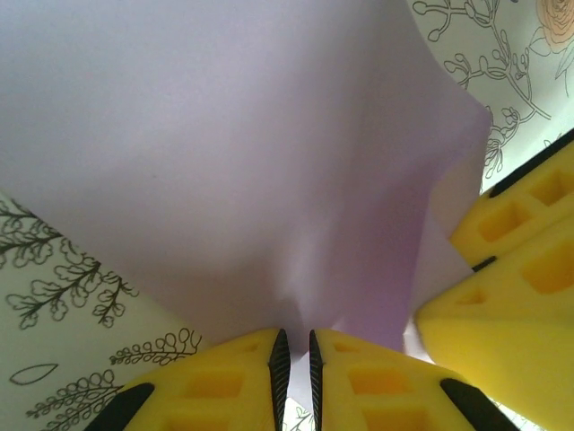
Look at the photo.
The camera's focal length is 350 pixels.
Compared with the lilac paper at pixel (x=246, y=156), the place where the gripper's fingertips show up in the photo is lower.
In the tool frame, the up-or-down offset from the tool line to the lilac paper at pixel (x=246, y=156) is 5 cm up.
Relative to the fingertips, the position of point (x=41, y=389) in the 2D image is lower.
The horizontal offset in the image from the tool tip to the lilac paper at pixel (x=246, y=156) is 1 cm left.
